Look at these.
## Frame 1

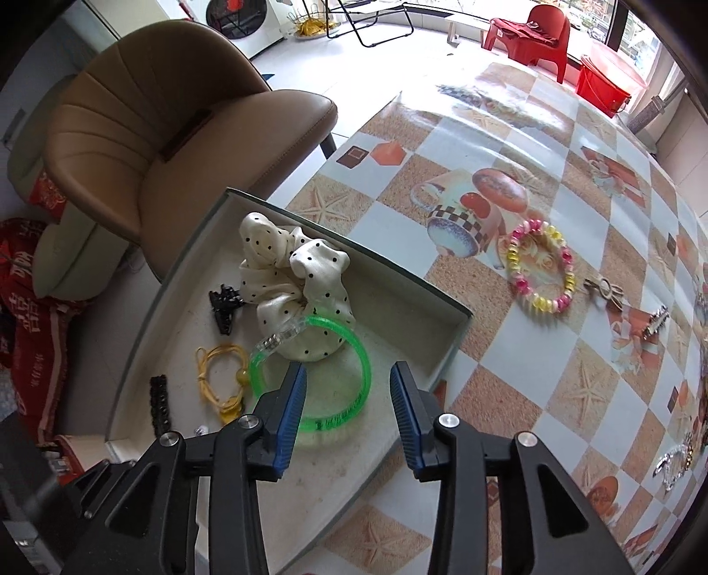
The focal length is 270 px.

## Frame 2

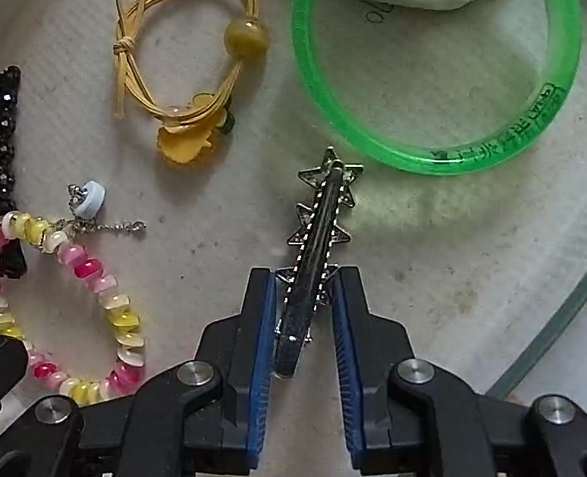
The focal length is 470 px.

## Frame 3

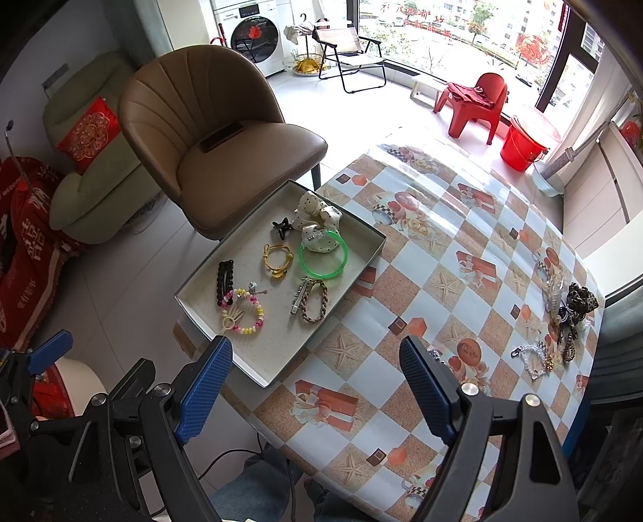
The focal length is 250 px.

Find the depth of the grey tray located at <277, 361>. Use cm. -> 34.6
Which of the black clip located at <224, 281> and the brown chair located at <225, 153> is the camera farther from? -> brown chair
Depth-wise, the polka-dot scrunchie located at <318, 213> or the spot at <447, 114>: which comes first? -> polka-dot scrunchie located at <318, 213>
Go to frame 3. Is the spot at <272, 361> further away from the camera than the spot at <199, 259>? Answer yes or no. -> No
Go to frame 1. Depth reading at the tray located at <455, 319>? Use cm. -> 15.7
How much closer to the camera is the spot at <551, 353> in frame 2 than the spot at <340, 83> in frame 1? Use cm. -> 93.0
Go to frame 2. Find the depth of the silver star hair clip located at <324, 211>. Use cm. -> 12.8
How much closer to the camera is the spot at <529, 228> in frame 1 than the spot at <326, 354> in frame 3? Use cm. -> 17.6
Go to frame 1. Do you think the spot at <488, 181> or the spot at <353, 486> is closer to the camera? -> spot at <353, 486>
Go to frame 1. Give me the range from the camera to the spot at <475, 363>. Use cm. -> 17.0
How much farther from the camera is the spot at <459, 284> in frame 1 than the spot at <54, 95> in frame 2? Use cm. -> 3.6
